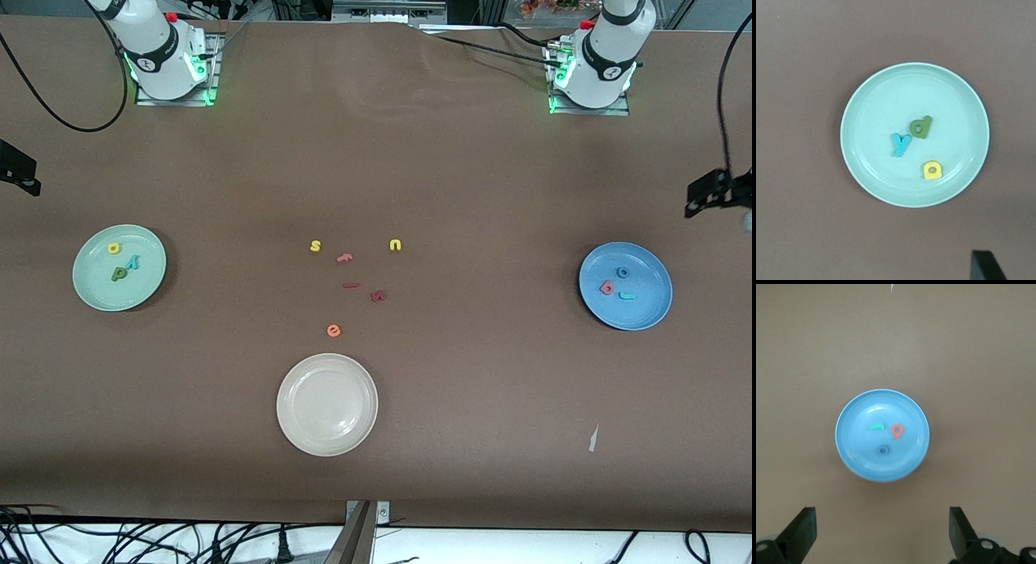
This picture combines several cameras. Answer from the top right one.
Query: Determine whether the green plate at (873, 171) is narrower than 0.085 meters. Answer yes or no.
Result: no
Query: Distance of the green plate at (873, 171) from the lens?
Result: Its depth is about 0.574 meters.
